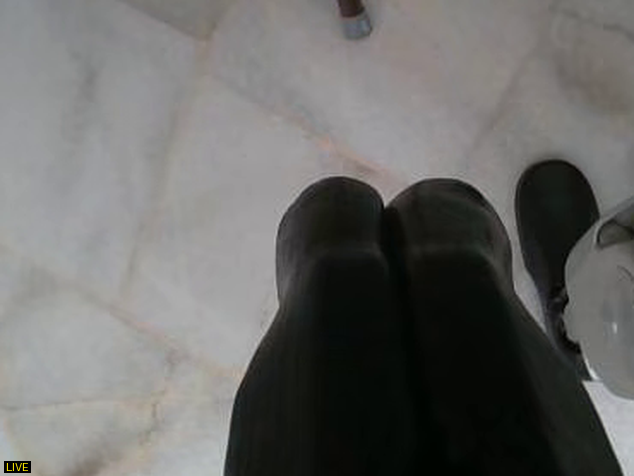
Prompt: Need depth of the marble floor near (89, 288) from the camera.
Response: approx. 719 millimetres

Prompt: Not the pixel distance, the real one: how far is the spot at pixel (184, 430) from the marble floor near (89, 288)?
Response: approx. 168 millimetres

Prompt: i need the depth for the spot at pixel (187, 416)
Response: approx. 713 millimetres

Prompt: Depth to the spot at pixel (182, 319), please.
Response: approx. 702 millimetres

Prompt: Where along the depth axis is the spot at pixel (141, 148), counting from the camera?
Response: approx. 690 millimetres

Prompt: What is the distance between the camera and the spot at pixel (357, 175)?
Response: approx. 651 millimetres

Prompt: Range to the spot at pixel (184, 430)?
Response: approx. 716 millimetres

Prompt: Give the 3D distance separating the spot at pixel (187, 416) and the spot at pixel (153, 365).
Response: approx. 60 millimetres

